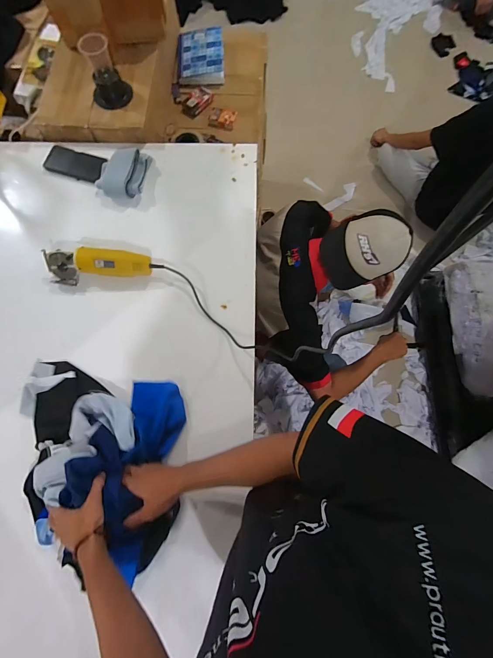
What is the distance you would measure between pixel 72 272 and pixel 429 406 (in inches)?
58.19

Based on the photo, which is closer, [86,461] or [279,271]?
[86,461]

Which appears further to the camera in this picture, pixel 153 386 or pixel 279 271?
pixel 279 271

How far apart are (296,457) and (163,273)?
0.526 meters

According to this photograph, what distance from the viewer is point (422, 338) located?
1.537 metres

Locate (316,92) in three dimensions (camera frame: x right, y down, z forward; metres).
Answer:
(0.461, -1.554, 2.007)

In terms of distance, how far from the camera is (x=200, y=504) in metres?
0.628

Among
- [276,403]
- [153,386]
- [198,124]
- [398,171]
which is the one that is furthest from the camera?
[398,171]

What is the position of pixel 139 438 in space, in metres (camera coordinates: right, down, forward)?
(-0.216, 0.221, 0.617)

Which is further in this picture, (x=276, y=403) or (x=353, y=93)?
(x=353, y=93)

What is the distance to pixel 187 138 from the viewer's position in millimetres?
924

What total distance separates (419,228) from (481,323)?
0.670 metres

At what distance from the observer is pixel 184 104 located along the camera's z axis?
3.293ft

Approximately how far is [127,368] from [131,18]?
95.6 cm

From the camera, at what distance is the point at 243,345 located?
706mm

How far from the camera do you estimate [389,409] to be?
142.7cm

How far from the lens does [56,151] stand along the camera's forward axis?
0.838 metres

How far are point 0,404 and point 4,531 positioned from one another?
26.2 cm

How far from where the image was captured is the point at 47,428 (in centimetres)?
66.0

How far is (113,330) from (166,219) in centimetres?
32.1

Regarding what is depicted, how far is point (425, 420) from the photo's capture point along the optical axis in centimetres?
137.1

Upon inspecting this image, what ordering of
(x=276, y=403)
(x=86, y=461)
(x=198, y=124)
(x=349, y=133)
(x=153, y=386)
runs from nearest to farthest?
(x=86, y=461), (x=153, y=386), (x=198, y=124), (x=276, y=403), (x=349, y=133)

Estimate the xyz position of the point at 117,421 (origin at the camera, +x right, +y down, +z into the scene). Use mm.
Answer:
(-268, 191, 632)
